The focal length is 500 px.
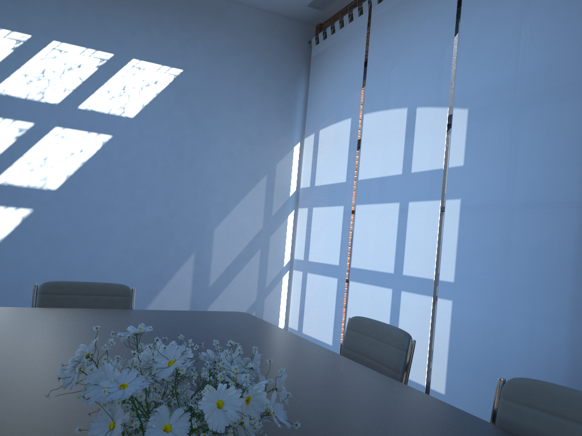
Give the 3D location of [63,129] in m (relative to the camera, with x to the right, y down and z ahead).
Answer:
(-2.30, -1.10, 5.11)

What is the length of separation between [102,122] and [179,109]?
33.2 inches

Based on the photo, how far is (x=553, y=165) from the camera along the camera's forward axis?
3059mm

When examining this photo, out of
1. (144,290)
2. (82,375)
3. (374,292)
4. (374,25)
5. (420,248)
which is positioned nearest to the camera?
(82,375)

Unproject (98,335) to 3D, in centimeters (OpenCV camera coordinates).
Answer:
(-79, 40, 206)

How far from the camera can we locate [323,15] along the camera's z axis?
19.7ft

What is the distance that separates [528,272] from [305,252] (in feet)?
10.00

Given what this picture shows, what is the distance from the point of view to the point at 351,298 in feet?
16.2

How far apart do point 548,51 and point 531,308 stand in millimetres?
1610

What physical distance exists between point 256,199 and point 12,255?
2639mm

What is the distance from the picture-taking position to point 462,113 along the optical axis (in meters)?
3.79

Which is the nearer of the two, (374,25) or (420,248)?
(420,248)

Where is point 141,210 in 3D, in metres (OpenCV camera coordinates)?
(-1.62, -0.29, 5.46)

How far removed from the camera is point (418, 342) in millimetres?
4022

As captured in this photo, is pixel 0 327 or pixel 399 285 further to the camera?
pixel 399 285

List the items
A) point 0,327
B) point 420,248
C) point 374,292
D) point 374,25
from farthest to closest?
point 374,25
point 374,292
point 420,248
point 0,327

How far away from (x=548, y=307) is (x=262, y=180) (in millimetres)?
3754

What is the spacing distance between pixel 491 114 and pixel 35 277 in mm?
4420

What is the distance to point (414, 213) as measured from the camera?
13.7 ft

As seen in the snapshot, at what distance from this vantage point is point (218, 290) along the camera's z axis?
586cm

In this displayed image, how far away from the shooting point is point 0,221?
16.0 ft

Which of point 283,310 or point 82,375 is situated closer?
point 82,375

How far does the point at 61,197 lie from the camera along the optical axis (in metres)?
5.12
